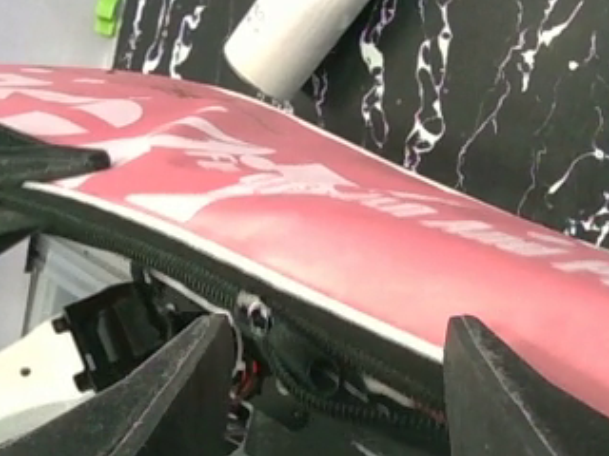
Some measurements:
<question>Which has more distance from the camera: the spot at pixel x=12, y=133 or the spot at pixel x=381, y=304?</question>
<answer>the spot at pixel x=12, y=133</answer>
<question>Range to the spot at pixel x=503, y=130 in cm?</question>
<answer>52.8 cm</answer>
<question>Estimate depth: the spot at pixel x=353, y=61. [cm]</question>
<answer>61.3 cm</answer>
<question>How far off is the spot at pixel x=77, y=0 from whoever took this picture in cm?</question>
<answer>84.6 cm</answer>
